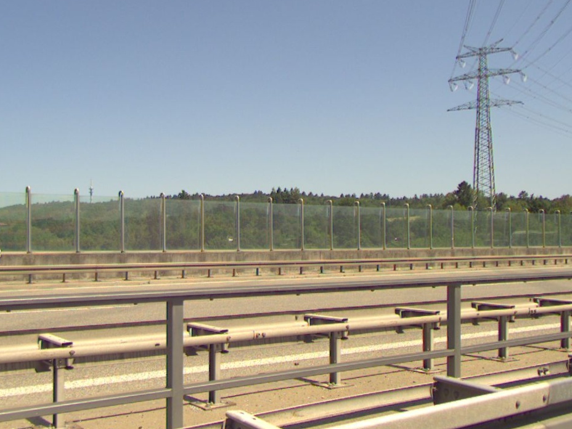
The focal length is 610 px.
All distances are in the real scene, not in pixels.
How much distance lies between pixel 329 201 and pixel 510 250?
570 inches

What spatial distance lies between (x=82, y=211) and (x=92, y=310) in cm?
1253

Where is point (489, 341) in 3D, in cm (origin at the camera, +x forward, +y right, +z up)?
(843, 259, -160)

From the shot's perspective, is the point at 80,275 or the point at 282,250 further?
the point at 282,250

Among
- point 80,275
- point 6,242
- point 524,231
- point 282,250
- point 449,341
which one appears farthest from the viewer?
point 524,231

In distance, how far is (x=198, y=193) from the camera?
90.7 feet

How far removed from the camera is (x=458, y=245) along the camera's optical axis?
130 ft

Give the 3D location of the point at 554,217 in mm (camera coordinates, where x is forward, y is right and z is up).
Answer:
(46990, 18748, -209)

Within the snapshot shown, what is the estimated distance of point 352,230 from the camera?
1354 inches

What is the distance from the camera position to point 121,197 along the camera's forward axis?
25214 millimetres

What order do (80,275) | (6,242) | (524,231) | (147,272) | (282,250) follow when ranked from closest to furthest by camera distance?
(6,242) < (80,275) < (147,272) < (282,250) < (524,231)

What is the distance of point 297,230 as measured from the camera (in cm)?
3178

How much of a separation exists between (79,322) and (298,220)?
21.8 m

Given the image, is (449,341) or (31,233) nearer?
(449,341)

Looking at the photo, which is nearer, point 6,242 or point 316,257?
point 6,242

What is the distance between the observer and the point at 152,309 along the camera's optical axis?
41.2 ft

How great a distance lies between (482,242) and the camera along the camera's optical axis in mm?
41284

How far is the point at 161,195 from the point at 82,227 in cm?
408

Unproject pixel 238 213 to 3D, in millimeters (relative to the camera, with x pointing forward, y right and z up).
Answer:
(28851, -2303, 30)

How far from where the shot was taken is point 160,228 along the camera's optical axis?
26.4 meters

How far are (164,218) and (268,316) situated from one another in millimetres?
21006

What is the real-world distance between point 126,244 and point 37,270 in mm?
3918

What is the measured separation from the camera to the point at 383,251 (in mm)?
35184
